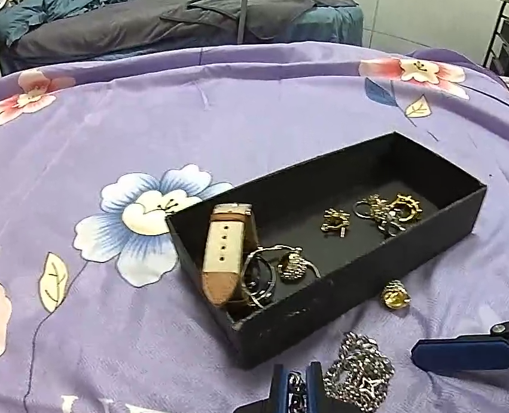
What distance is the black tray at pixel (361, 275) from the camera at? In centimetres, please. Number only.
18.5
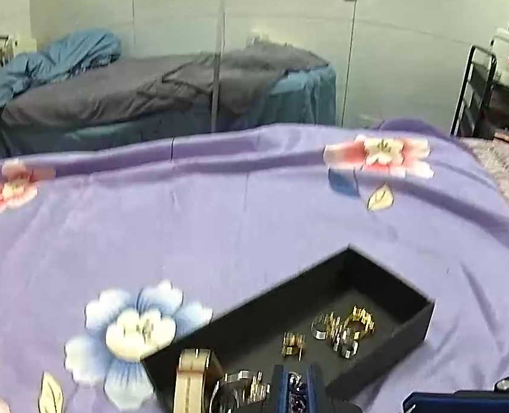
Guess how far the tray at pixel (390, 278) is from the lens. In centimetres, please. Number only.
27.2
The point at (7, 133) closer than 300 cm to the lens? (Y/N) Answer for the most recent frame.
Y
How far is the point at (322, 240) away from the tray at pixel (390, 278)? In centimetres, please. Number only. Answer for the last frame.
11.8
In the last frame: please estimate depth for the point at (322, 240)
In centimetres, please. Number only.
38.3
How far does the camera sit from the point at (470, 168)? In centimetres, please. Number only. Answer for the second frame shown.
47.9
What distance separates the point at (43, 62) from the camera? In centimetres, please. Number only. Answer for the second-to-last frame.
127.2
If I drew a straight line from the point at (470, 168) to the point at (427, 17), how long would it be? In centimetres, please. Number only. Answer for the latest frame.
101.6
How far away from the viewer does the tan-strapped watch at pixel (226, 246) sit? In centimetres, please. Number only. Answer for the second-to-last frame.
17.3
